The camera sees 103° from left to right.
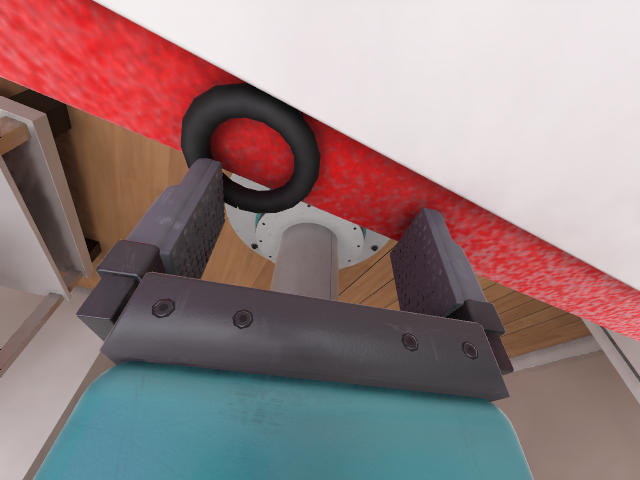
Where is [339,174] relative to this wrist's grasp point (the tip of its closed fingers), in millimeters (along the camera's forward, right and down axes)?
(-5, 10, -19)

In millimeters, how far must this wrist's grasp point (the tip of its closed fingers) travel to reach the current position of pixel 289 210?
530

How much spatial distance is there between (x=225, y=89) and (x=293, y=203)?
54 mm

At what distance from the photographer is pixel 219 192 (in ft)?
0.371

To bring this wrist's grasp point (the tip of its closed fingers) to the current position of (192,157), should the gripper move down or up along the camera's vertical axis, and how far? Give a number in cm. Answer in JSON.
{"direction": "up", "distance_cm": 2.3}

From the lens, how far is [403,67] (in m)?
0.079

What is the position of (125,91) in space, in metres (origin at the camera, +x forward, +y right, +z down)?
(0.102, -0.078, -0.060)

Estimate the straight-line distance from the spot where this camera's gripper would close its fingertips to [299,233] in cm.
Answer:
52.8

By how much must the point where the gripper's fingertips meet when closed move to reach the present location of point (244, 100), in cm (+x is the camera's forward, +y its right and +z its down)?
(-3.9, -2.7, -3.7)

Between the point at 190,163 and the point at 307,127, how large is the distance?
54 mm

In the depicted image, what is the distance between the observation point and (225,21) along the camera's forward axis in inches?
2.87

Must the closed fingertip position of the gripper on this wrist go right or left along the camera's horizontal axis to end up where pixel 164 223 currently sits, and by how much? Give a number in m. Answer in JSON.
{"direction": "left", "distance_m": 0.049}

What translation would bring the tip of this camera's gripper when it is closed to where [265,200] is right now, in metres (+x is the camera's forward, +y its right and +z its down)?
(-0.003, -0.027, -0.007)

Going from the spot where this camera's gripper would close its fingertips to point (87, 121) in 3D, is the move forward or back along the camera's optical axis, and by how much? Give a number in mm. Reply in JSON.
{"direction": "forward", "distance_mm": 517}

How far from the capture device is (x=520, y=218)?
0.122m

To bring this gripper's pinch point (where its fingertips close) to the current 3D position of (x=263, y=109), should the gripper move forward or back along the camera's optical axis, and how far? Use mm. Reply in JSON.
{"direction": "back", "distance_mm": 37}

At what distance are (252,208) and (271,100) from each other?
5.4 centimetres

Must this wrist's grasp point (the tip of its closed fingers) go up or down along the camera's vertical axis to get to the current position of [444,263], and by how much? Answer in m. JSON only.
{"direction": "down", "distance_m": 0.022}

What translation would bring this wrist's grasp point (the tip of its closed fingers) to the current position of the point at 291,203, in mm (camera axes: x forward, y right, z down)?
(-5, -14, -5)

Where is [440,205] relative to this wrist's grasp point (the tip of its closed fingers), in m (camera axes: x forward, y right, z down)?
(0.007, 0.066, -0.006)
